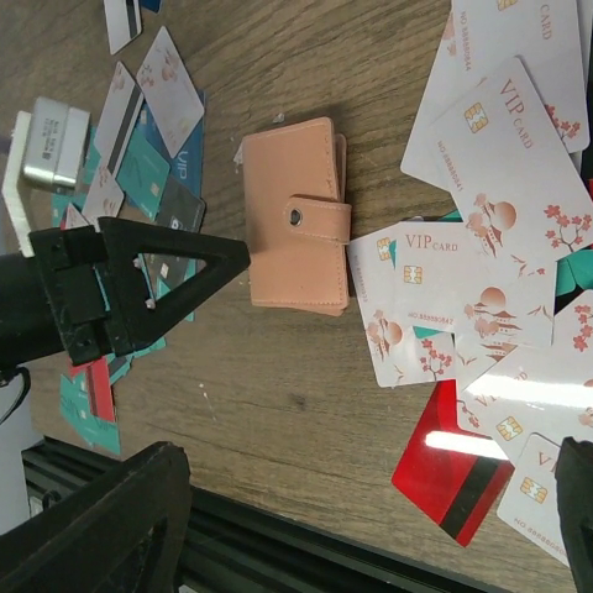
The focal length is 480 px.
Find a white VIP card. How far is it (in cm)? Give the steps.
Pixel: (517, 185)
Opposite edges: (469, 93), (553, 261)
Size in the image = √((553 - 469)² + (261 - 93)²) = 188 px
Actual size ≈ 8.6 cm
Depth = focal length × actual size / size in the image = 480 × 8.6 / 188 = 22.0 cm
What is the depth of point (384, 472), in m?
0.28
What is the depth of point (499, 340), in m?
0.22
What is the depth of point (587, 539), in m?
0.08
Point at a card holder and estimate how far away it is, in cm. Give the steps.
Pixel: (294, 163)
Opposite edges: (294, 125), (301, 309)
Size in the image = √((301 - 294)² + (309 - 125)²) = 184 px
Actual size ≈ 10.6 cm
Depth = focal length × actual size / size in the image = 480 × 10.6 / 184 = 27.7 cm
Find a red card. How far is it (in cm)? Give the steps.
Pixel: (456, 484)
Opposite edges: (412, 434), (501, 490)
Size in the image = √((501 - 412)² + (490 - 434)²) = 105 px
Actual size ≈ 5.4 cm
Depth = focal length × actual size / size in the image = 480 × 5.4 / 105 = 24.7 cm
